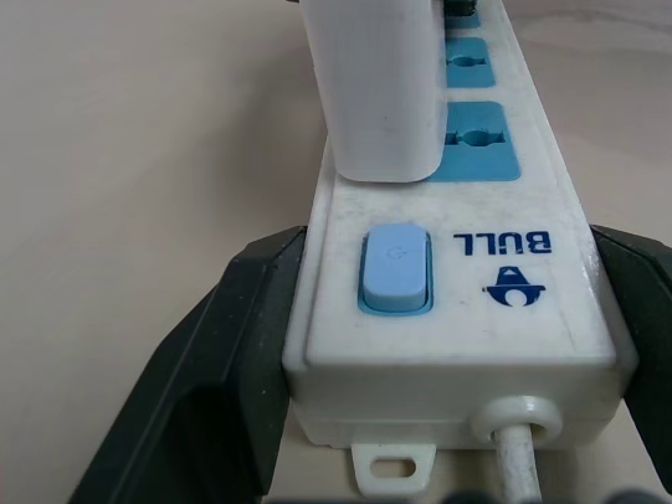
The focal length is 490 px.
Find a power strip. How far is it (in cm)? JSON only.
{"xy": [514, 337], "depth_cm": 7.8}
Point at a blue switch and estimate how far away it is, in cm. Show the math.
Position in the image: (395, 258)
Edge pixels: (362, 269), (430, 269)
Span in the image = 430 - 362 = 68 px
Actual span ~ 1.2 cm
Depth = focal length * actual span / span in the image = 490 * 1.2 / 68 = 8.6 cm
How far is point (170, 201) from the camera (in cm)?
14.8
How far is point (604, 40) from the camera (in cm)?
23.5
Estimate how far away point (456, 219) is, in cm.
9.8
